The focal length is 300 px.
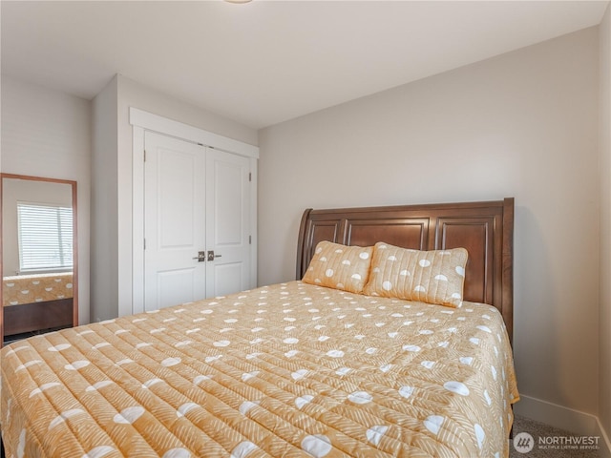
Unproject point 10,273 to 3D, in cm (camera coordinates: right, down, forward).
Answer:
(-243, 37, 245)

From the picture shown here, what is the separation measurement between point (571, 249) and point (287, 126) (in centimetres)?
280

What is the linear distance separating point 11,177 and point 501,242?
12.4ft

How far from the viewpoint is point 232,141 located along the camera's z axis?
3.41m

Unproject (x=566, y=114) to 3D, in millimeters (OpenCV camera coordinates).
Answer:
(1685, -742, 1918)

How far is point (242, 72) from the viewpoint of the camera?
7.91 feet

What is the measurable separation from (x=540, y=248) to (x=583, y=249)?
0.21 metres

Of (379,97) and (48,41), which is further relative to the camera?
(379,97)

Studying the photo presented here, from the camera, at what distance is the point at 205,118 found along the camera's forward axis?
314cm

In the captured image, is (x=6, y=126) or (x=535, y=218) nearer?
(x=535, y=218)

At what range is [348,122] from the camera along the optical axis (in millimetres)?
2947

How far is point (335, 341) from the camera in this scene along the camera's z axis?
4.25 feet

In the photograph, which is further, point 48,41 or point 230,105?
point 230,105

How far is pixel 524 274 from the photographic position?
204 centimetres

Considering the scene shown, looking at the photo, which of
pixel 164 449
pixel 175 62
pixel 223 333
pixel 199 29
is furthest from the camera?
pixel 175 62

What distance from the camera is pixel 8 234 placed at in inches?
96.0

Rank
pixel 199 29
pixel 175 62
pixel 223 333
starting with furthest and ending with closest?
pixel 175 62 → pixel 199 29 → pixel 223 333

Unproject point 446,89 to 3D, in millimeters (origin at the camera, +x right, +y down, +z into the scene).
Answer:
(1132, -1124, 2389)

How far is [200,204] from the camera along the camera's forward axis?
122 inches

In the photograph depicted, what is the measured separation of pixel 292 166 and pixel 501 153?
2027 millimetres

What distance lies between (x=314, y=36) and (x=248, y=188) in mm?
2012

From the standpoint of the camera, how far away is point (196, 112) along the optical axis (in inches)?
120

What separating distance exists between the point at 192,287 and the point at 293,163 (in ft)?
5.69
